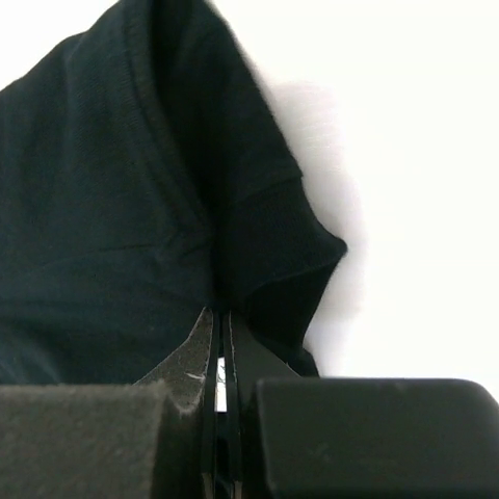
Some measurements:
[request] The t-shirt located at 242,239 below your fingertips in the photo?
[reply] no
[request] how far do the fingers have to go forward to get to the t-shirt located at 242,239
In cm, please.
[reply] 1.9 centimeters
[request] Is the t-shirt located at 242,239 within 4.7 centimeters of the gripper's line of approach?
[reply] yes
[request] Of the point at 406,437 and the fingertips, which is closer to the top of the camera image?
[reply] the fingertips
